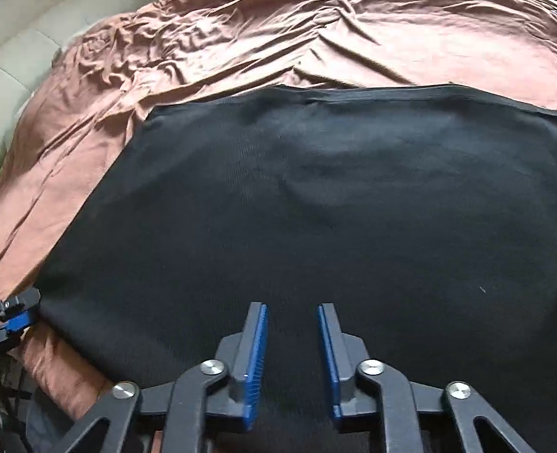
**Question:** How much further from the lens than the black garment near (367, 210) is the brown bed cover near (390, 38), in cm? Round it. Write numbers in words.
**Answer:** Fifteen centimetres.

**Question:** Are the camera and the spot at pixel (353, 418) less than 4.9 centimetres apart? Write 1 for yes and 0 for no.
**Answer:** 0

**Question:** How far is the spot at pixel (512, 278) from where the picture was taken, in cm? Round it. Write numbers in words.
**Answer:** Thirteen centimetres.

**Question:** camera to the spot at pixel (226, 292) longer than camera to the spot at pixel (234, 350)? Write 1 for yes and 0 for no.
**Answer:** 1

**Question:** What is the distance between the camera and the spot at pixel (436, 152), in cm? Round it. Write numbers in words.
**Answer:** Twenty centimetres.

